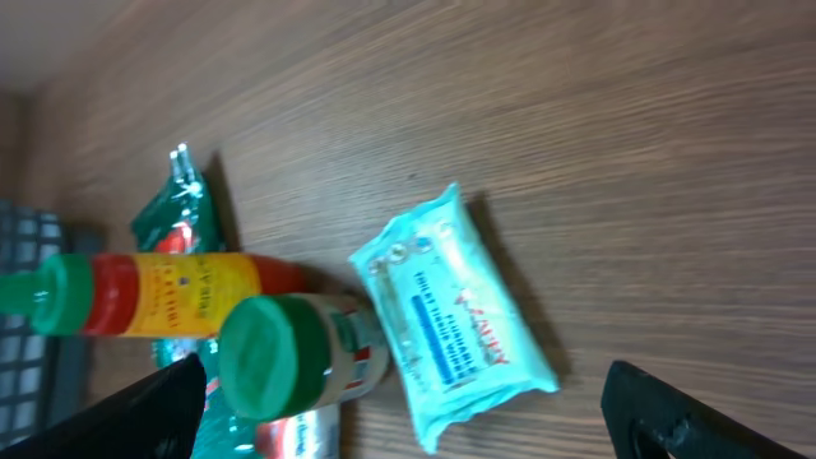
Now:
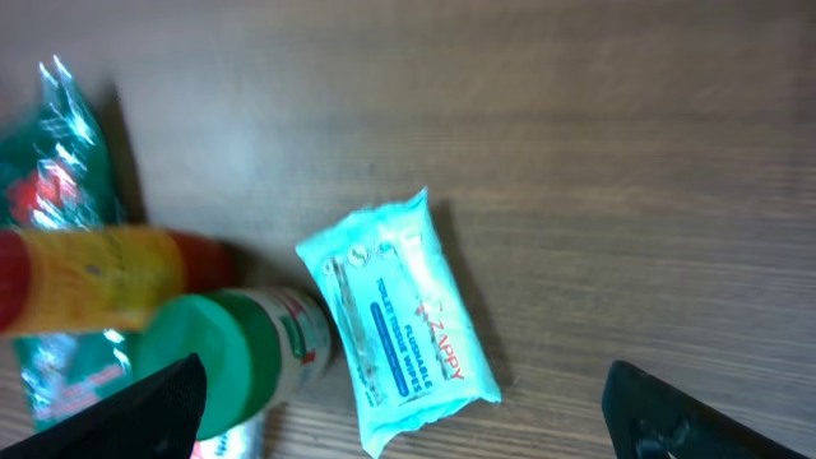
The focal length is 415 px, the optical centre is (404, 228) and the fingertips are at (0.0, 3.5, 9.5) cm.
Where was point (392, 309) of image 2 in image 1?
[434, 300]
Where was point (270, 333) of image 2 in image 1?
[319, 327]
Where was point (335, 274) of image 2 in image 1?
[379, 273]
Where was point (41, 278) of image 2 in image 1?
[146, 288]
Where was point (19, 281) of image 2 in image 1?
[130, 290]
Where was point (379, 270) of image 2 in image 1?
[418, 265]
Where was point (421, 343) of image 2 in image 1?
[463, 331]
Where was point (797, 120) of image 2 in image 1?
out of view
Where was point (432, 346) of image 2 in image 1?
[474, 332]
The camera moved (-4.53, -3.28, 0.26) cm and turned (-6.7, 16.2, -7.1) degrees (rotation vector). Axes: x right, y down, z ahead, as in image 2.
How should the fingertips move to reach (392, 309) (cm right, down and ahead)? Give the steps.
In image 1: (434, 300)
Lens distortion: small
Corrected for the turn = (434, 300) rotated by (6.7, -16.2, 7.1) degrees = (310, 247)
Disparity in x = 310 - 392 = -82 px
Pixels from centre = 310 - 404 = -94 px
Depth = (focal length × move right - pixels from centre × move ahead) / disparity = (415 × (-4.53) - (-94) × 0.26) / (-82) = (-1879.95 - (-24.44)) / (-82) = -1855.51 / (-82) = 22.6 cm
Right of the camera = (x - centre x) × depth / focal length = (392 - 404) × 22.6 / 415 = -0.7 cm
Down from the camera = (y - centre y) × depth / focal length = (309 - 228) × 22.6 / 415 = 4.4 cm
From the fingertips = (right, down, depth) - fingertips = (-0.7, 4.4, 22.6) - (0.0, 3.5, 9.5) = (-0.7, 0.9, 13.1) cm
Between the fingers? no
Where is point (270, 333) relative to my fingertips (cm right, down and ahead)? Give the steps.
In image 1: (319, 327)
Lens distortion: small
Corrected for the turn = (319, 327) rotated by (6.7, -16.2, 7.1) degrees = (179, 265)
Disparity in x = 179 - 270 = -91 px
Pixels from centre = 179 - 404 = -225 px
Depth = (focal length × move right - pixels from centre × move ahead) / disparity = (415 × (-4.53) - (-225) × 0.26) / (-91) = (-1879.95 - (-58.5)) / (-91) = -1821.45 / (-91) = 20.0 cm
Right of the camera = (x - centre x) × depth / focal length = (270 - 404) × 20.0 / 415 = -6.5 cm
Down from the camera = (y - centre y) × depth / focal length = (333 - 228) × 20.0 / 415 = 5.1 cm
From the fingertips = (right, down, depth) - fingertips = (-6.5, 5.1, 20.0) - (0.0, 3.5, 9.5) = (-6.5, 1.6, 10.5) cm
Between the fingers? no
